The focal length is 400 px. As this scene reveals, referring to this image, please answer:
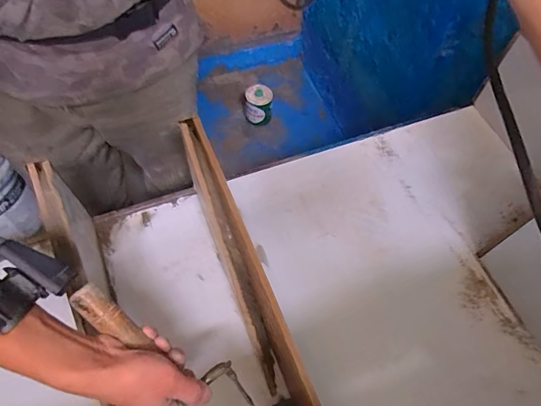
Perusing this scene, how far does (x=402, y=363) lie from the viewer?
61.1cm

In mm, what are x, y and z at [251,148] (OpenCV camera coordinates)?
(-71, -203, 1506)

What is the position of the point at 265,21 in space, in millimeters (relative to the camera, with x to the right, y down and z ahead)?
(-21, -694, 1561)

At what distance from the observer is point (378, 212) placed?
0.714m

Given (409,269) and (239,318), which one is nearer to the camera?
(239,318)

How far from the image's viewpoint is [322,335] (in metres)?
0.649

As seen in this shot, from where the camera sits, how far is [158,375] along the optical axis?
0.384 meters

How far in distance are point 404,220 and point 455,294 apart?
0.146 meters

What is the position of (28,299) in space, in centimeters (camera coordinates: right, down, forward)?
(-22.3, 9.0, 36.5)

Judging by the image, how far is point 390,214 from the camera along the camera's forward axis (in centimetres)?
71.0

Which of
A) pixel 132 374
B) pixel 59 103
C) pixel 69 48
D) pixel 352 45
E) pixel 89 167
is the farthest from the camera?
pixel 352 45

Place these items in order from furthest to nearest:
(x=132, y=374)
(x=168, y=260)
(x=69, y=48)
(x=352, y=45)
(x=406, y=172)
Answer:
(x=352, y=45) → (x=406, y=172) → (x=168, y=260) → (x=69, y=48) → (x=132, y=374)

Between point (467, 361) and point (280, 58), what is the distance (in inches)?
58.15

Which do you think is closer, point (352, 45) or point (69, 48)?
point (69, 48)

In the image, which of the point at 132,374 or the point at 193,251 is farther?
the point at 193,251

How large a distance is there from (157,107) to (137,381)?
443 millimetres

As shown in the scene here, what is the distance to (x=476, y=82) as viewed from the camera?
2.826 ft

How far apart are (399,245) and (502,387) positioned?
251mm

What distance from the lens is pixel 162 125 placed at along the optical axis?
733 millimetres

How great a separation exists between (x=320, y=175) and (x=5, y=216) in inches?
39.09

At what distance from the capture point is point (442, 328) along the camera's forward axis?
61.8cm

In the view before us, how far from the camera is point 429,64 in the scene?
1.011 meters

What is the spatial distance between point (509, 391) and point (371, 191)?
37.0 centimetres
